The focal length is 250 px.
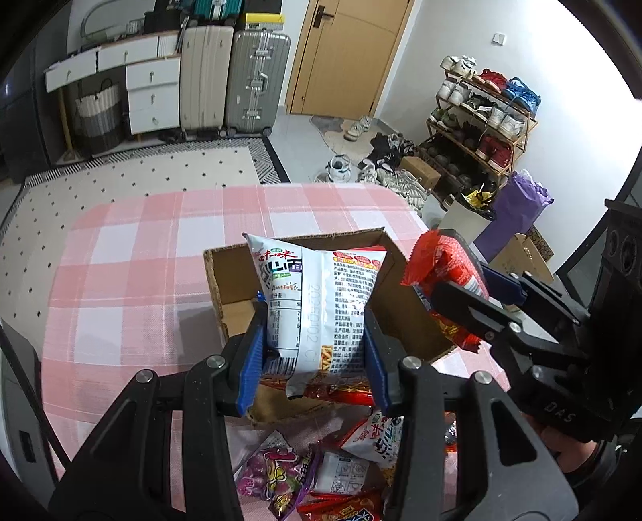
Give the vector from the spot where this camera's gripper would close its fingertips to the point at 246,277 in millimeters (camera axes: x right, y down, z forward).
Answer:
(-83, -6, 159)

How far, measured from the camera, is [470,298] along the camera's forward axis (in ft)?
0.394

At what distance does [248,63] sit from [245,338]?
1786 mm

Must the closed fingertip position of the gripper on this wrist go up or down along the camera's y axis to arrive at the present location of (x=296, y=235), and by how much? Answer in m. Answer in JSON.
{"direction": "up", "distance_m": 0.068}

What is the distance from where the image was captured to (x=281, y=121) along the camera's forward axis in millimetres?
2198

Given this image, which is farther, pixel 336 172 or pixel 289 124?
pixel 289 124

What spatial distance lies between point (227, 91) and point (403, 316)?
1779mm

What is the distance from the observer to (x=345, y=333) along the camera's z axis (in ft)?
0.329

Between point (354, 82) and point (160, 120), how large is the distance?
196.4 centimetres

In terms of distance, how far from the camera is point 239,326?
0.305 metres

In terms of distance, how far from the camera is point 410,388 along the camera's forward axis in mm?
65

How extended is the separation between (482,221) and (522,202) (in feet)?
1.154

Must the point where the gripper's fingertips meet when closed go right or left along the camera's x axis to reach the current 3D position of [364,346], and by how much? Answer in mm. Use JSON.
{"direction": "right", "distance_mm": 21}

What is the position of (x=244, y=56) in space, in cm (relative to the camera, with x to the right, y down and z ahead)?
(-46.6, -128.7, 118.5)

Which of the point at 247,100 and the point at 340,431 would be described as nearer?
the point at 340,431

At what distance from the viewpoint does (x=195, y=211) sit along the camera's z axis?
42.3 centimetres

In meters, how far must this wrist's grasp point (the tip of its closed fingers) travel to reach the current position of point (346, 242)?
0.190

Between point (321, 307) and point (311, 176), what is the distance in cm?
163.3

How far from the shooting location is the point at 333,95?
89.60 inches

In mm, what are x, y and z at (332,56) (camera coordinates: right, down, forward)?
(171, -1949, 1873)

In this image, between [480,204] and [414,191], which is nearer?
[480,204]

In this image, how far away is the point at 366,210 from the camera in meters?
0.554

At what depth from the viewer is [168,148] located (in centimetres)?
149.0

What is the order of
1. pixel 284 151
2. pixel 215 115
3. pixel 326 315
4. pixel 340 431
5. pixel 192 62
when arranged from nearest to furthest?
pixel 326 315 → pixel 340 431 → pixel 192 62 → pixel 215 115 → pixel 284 151

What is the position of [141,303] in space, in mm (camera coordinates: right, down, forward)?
(-248, 72, 284)

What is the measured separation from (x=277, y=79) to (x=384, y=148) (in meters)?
1.101

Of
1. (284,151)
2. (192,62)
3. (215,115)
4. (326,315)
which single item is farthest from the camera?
(284,151)
